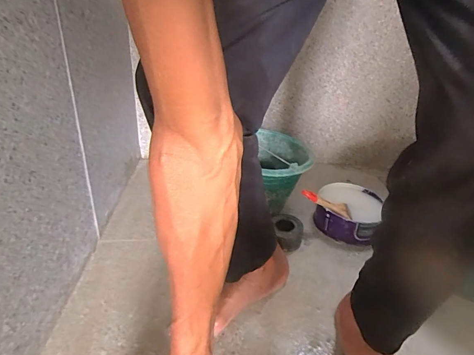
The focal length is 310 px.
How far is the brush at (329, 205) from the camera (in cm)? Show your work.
Edge pixels: (301, 191), (349, 213)
Real size across the view ≈ 12.9 cm
Size in pixels = √((349 - 301)² + (213 - 191)²) = 53 px
Distance = focal length · real size / size in pixels = 310 · 12.9 / 53 = 75.5 cm
